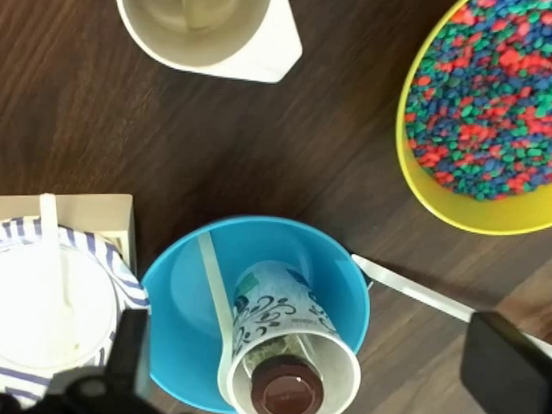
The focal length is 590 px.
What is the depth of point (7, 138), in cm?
42.1
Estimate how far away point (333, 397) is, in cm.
41.0
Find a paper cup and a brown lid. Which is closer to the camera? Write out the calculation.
Paper cup: at (277, 309), depth: about 39.8 cm
Brown lid: at (284, 379), depth: about 34.8 cm
Comparison: 34.8 < 39.8
Answer: brown lid
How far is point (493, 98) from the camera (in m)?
0.394
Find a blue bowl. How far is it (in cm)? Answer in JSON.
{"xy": [252, 239], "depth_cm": 46.3}
